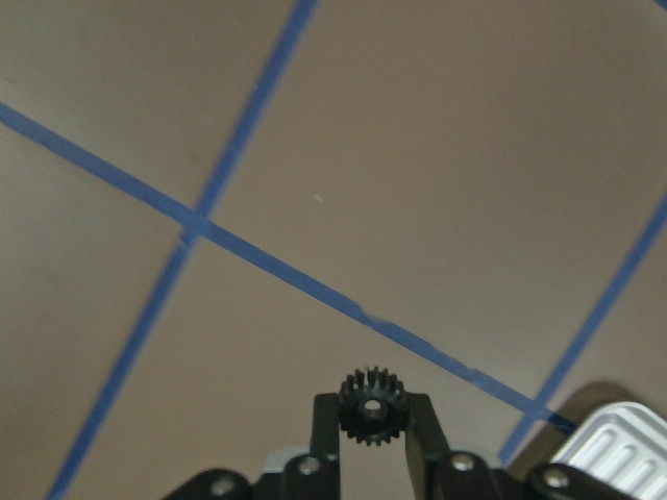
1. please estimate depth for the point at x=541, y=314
30 cm
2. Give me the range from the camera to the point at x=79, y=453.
30 cm
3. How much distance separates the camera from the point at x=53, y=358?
29 cm
